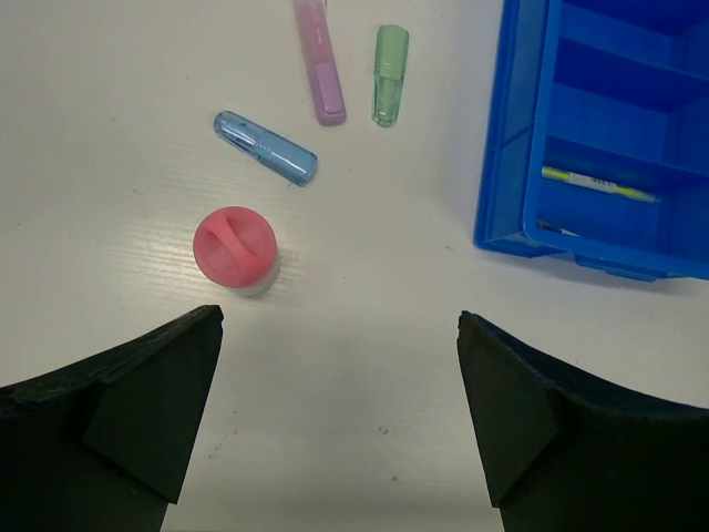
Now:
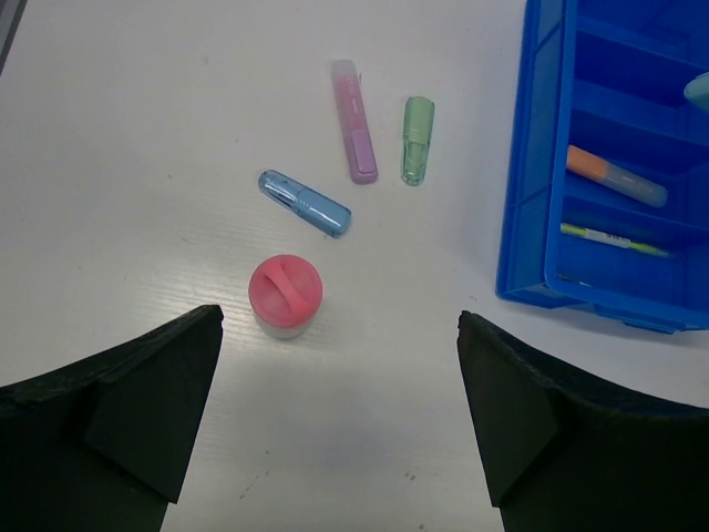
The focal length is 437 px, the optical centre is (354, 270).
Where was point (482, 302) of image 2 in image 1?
[459, 252]
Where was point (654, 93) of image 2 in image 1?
[652, 19]
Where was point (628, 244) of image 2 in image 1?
[614, 189]
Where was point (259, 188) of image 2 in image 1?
[215, 132]
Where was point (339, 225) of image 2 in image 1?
[304, 172]
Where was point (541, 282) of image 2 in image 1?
[519, 231]
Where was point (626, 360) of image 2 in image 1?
[605, 310]
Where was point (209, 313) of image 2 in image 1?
on the gripper
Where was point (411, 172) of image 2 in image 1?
[383, 111]
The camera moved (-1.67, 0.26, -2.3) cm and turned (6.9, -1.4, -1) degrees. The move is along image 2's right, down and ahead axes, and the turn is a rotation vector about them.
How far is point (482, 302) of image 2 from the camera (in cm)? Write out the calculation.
Match in image 1: (459, 252)
Lens distortion: small
Without the rotation = (459, 252) rotated by (-6.9, 1.4, 1) degrees = (470, 307)
Disparity in x = 470 - 482 = -12 px
Pixels from centre = 470 - 354 = 116 px
Depth = (focal length * move right - pixels from centre * move ahead) / disparity = (437 * (-1.67) - 116 * (-2.3)) / (-12) = (-729.79 - (-266.8)) / (-12) = -462.99 / (-12) = 38.6 cm
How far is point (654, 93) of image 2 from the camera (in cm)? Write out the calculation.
Match in image 1: (652, 19)
Lens distortion: small
Without the rotation = (652, 19) rotated by (-6.9, 1.4, 1) degrees = (654, 86)
Disparity in y = 86 - 93 = -7 px, too small to triangulate
Depth: about 45.2 cm
